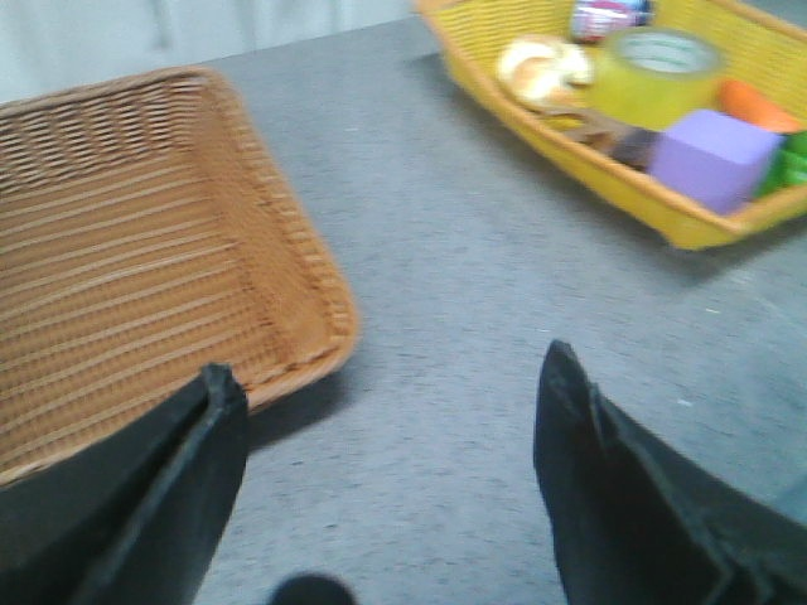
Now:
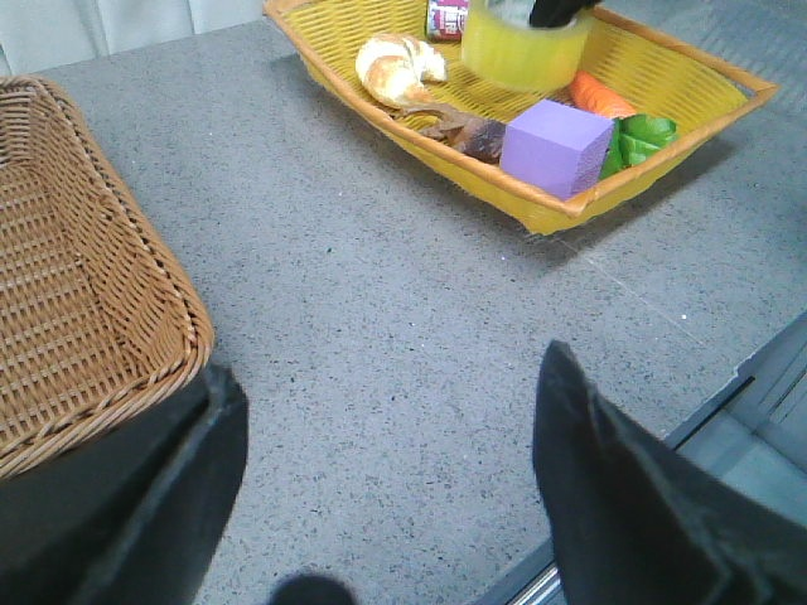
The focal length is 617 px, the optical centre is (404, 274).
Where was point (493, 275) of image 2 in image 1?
[630, 287]
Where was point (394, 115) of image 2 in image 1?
[535, 117]
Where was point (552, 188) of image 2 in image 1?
[708, 201]
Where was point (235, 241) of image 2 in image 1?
[370, 234]
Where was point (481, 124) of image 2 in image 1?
[626, 130]
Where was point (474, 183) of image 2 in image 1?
[618, 191]
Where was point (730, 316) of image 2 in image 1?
out of view
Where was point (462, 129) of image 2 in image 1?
[606, 134]
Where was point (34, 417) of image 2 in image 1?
hidden
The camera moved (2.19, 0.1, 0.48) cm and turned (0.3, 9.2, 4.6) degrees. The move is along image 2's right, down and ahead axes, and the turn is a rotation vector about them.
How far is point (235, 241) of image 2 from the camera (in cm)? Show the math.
In image 1: (370, 234)
Lens distortion: small
With the camera's turn undone = (370, 234) rotated by (-0.3, -9.2, -4.6) degrees = (266, 243)
Parallax in x = 266 - 235 = 31 px
Pixels from centre = 266 - 404 = -138 px
Depth = (focal length * move right - pixels from centre * move ahead) / parallax = (617 * 2.19 - (-138) * 0.48) / 31 = (1351.23 - (-66.24)) / 31 = 1417.47 / 31 = 45.7 cm
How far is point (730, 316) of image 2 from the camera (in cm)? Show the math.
In image 1: out of view, so can't triangulate
Depth by eye ~ 42.9 cm
